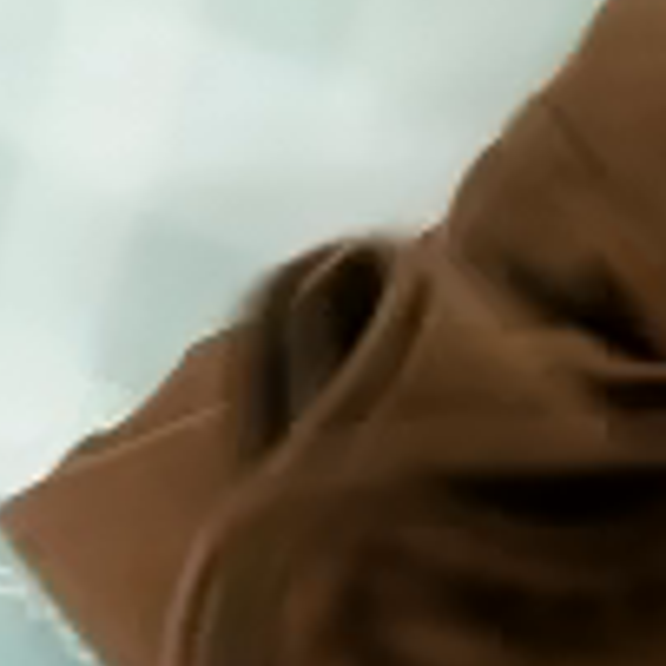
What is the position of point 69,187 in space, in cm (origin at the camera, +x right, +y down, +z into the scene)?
(-5.9, -3.3, 34.1)

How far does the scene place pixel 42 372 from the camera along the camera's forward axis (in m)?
0.35

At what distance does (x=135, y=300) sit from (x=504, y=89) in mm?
94

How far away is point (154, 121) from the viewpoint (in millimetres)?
326

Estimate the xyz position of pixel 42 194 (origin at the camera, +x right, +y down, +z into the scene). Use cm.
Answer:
(-6.6, -3.2, 34.6)

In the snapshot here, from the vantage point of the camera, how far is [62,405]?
0.34m

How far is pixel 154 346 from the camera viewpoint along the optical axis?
1.069 feet

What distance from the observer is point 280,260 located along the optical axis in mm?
306

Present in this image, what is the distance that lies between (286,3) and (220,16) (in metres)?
0.02

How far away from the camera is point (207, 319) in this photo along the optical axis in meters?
0.32

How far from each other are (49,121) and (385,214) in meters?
0.09

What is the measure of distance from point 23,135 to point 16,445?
72 mm

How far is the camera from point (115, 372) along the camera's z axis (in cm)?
33.2

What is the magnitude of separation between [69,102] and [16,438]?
0.257ft

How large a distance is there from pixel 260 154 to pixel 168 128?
1.01 inches

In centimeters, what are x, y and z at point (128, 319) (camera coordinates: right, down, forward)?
(-4.4, -0.3, 33.0)

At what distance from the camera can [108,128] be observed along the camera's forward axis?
0.33m

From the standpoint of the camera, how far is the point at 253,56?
310mm
